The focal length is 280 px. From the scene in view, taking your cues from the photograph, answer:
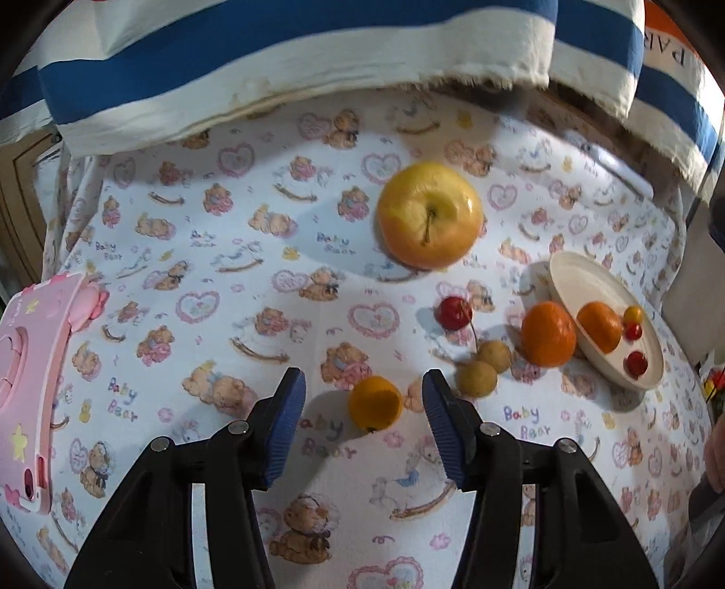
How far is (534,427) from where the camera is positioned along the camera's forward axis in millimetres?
145

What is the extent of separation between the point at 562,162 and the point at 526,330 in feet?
0.651

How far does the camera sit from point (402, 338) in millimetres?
187

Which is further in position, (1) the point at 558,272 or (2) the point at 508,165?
(1) the point at 558,272

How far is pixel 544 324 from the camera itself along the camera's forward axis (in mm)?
162

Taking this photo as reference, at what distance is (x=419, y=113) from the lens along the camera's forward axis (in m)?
0.193

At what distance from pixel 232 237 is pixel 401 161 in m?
0.174

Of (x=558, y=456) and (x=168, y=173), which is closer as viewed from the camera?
(x=558, y=456)

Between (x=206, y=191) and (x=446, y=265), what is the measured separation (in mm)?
229

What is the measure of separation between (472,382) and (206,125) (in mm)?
239

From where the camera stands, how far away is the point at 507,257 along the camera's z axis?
0.918ft

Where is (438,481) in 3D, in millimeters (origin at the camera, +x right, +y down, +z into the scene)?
(41, 95, 121)

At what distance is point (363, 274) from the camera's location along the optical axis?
227mm

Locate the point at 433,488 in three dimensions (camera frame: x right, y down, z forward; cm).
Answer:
(3.8, 9.8, 11.9)

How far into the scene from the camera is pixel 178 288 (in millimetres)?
191

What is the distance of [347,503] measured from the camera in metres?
0.111

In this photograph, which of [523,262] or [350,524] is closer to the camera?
[350,524]
